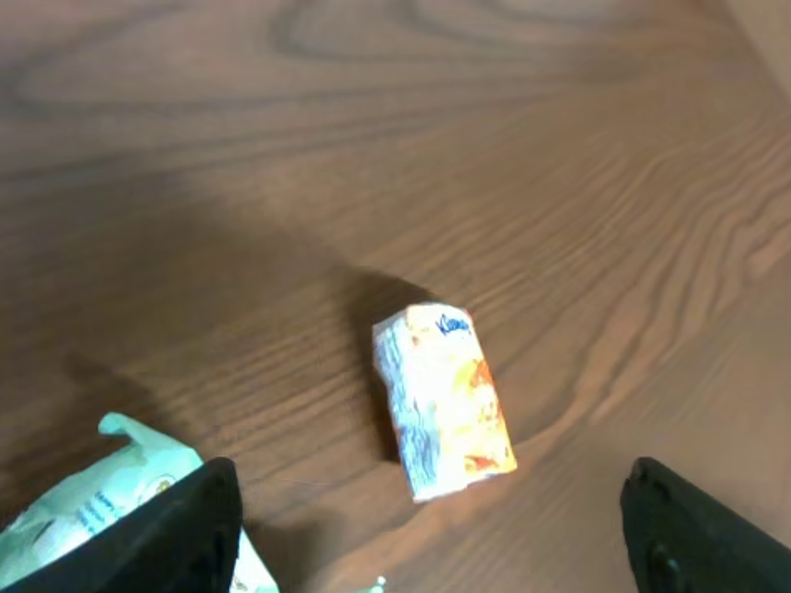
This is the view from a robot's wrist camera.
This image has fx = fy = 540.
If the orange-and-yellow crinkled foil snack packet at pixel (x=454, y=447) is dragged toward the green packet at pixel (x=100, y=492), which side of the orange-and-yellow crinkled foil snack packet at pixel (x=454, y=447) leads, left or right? Left.
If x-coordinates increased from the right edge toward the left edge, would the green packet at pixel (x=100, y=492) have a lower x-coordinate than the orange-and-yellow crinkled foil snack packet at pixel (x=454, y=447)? No.
